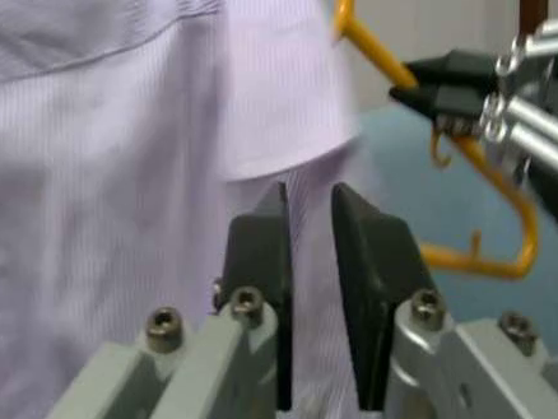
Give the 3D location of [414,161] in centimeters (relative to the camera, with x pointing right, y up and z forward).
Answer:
(23.3, 6.2, 71.4)

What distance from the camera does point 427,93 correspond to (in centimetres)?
27.1

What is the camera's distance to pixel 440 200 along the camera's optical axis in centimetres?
73.9

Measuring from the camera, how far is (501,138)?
22.5 cm

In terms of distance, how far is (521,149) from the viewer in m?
0.219

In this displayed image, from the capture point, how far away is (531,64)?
233 mm

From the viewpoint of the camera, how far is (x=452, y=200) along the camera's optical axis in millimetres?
727

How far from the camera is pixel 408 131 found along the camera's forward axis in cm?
70.8

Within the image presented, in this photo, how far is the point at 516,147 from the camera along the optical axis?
22.0 centimetres

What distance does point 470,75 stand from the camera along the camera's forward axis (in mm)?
256
